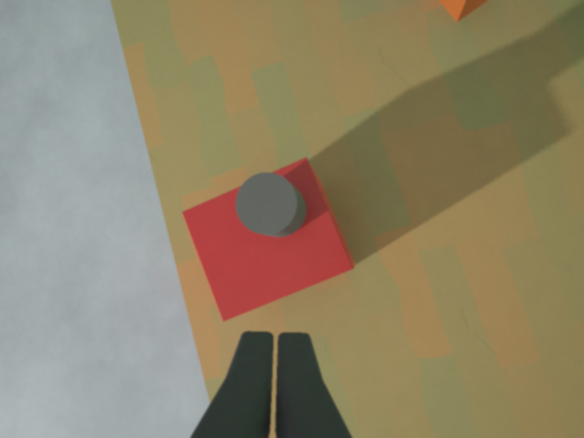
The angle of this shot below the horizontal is 80°.
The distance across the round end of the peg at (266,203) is 1 inch.
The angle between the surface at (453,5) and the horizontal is 90°.
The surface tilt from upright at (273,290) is 90°.
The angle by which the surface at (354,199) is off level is 0°.
